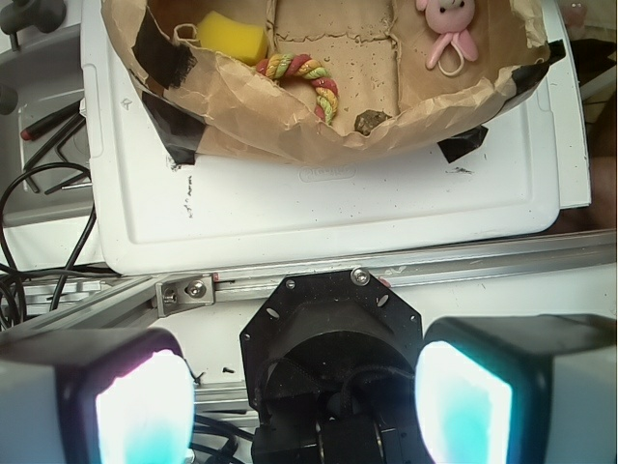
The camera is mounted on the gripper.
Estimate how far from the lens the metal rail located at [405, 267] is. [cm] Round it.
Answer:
29
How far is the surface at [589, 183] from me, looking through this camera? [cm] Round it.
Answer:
28
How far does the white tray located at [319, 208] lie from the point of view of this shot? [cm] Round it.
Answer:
29
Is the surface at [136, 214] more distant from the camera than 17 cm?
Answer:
Yes
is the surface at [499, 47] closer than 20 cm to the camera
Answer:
No
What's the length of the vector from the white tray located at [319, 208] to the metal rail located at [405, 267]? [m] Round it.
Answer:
0.10
